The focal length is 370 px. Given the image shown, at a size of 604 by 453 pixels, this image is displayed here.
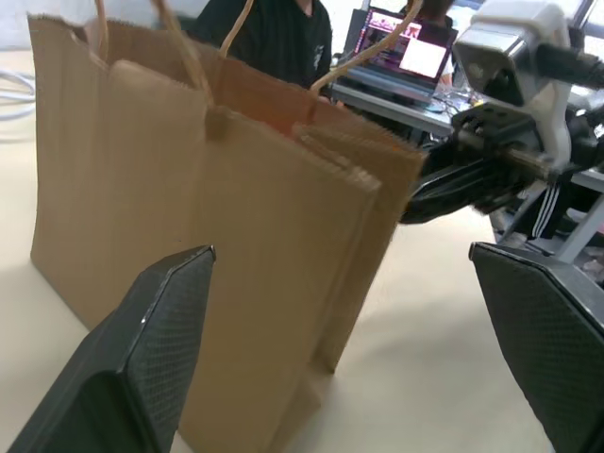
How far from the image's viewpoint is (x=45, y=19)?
0.609ft

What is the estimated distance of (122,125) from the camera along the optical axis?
17.0 centimetres

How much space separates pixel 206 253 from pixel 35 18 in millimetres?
187

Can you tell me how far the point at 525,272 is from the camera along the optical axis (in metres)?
0.077

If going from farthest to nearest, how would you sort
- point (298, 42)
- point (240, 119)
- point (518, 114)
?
1. point (298, 42)
2. point (518, 114)
3. point (240, 119)

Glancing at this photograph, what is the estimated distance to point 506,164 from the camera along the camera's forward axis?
21.7cm

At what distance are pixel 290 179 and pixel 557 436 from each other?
3.76 inches

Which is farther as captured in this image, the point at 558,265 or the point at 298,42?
the point at 298,42

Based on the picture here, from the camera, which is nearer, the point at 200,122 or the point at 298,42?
the point at 200,122

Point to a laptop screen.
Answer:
[409, 51]

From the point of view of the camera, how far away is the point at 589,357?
6.1 centimetres

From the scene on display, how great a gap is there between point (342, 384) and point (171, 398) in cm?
20.6

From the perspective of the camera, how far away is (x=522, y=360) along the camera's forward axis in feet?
0.257

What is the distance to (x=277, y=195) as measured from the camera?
0.130 metres

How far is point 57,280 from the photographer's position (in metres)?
0.249

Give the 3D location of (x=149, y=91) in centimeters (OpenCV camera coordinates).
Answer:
(-6.4, -5.8, 15.5)

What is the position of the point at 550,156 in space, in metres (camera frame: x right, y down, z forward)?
(0.151, -0.044, 0.223)

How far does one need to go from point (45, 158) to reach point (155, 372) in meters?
0.209
